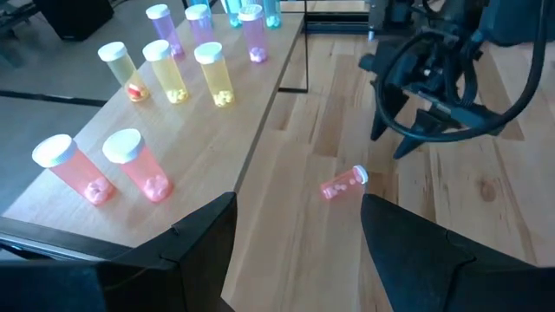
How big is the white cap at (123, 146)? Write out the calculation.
True size ≈ 2.6 cm
Edge pixels: (106, 158), (140, 135)
Size in pixels = sqrt((140 - 106)^2 + (158 - 135)^2) = 41 px
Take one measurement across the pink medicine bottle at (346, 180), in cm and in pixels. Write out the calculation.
True size ≈ 6.9 cm
Edge pixels: (322, 193), (366, 171)
Size in pixels = sqrt((366 - 322)^2 + (193 - 171)^2) = 49 px
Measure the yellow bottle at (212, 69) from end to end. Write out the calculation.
True size ≈ 6.5 cm
Edge pixels: (206, 43), (222, 106)
Size in pixels = sqrt((222 - 206)^2 + (106 - 43)^2) = 65 px
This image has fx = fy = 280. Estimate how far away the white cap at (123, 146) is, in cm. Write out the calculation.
Depth = focal length * true size / size in pixels = 280 * 2.6 / 41 = 17.8 cm
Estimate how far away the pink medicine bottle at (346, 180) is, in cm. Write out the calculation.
Depth = focal length * true size / size in pixels = 280 * 6.9 / 49 = 39.4 cm
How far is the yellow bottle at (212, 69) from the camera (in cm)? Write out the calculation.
Depth = focal length * true size / size in pixels = 280 * 6.5 / 65 = 28.0 cm
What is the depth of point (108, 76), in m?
2.297
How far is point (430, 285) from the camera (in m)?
0.068
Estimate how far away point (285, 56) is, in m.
0.352
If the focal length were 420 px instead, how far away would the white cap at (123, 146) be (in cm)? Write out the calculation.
Depth = focal length * true size / size in pixels = 420 * 2.6 / 41 = 26.6 cm
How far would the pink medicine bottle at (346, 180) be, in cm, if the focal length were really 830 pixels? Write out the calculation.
Depth = focal length * true size / size in pixels = 830 * 6.9 / 49 = 116.9 cm
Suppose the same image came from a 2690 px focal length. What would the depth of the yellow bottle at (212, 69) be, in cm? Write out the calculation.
Depth = focal length * true size / size in pixels = 2690 * 6.5 / 65 = 269.0 cm
